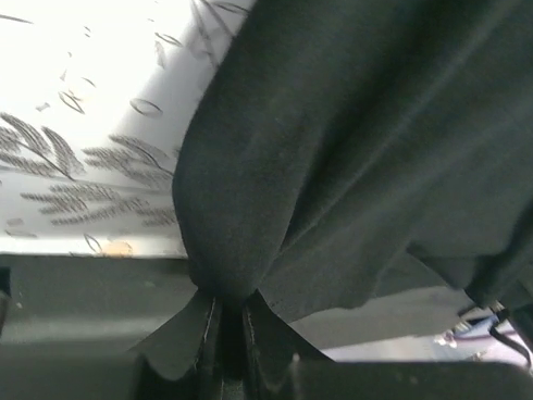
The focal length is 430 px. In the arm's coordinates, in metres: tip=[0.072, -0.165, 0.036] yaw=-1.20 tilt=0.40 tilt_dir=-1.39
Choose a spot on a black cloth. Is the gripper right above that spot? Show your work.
Black cloth: at (387, 140)
Going straight down, the gripper lands at: (207, 235)
Error right in the image ≈ 0.060 m
Error up in the image ≈ 0.036 m
Image right, in the arm's axes = (cos(yaw), sin(yaw)) = (cos(-1.20), sin(-1.20)) = (0.362, -0.932)
Image up, in the arm's axes = (-sin(yaw), cos(yaw)) = (0.932, 0.362)
Move = error right × image right + error up × image up = 0.060 × (0.362, -0.932) + 0.036 × (0.932, 0.362) = (0.055, -0.043) m
New position = tip + move = (0.072, -0.165) + (0.055, -0.043) = (0.127, -0.208) m
Length of the move = √(0.055² + (-0.043)²) = 0.070 m
Lined up (within 0.02 m)? 0.070 ≥ 0.02, so no
